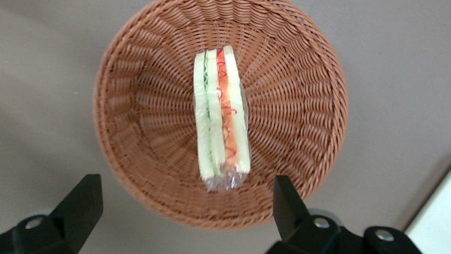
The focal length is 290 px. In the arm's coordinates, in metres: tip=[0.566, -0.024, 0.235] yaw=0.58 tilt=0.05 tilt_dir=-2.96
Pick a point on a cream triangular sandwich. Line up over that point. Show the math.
Cream triangular sandwich: pixel (222, 119)
Going straight down, the gripper lands at: (205, 118)
Offset right in the picture ≈ 0.017 m
Offset up in the picture ≈ 0.000 m
Picture right, in the arm's axes = (cos(yaw), sin(yaw)) = (cos(0.58), sin(0.58)) = (0.836, 0.548)
Picture up, in the arm's axes = (-sin(yaw), cos(yaw)) = (-0.548, 0.836)
Move = offset right × picture right + offset up × picture up = 0.017 × (0.836, 0.548) + 0.000 × (-0.548, 0.836) = (0.014, 0.009) m
Goal = tip + move = (0.566, -0.024) + (0.014, 0.009) = (0.580, -0.015) m
Length of the move = √(0.014² + 0.009²) = 0.017 m
Lined up to begin with (within 0.02 m)? 0.017 < 0.02, so yes
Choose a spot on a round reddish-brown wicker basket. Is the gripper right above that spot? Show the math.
Round reddish-brown wicker basket: pixel (299, 63)
Going straight down, the gripper lands at: (205, 118)
Offset right in the picture ≈ 0.112 m
Offset up in the picture ≈ 0.050 m
Picture right, in the arm's axes = (cos(yaw), sin(yaw)) = (cos(0.58), sin(0.58)) = (0.836, 0.548)
Picture up, in the arm's axes = (-sin(yaw), cos(yaw)) = (-0.548, 0.836)
Move = offset right × picture right + offset up × picture up = 0.112 × (0.836, 0.548) + 0.050 × (-0.548, 0.836) = (0.066, 0.103) m
Goal = tip + move = (0.566, -0.024) + (0.066, 0.103) = (0.632, 0.079) m
Length of the move = √(0.066² + 0.103²) = 0.122 m
Lined up (within 0.02 m)? 0.122 ≥ 0.02, so no
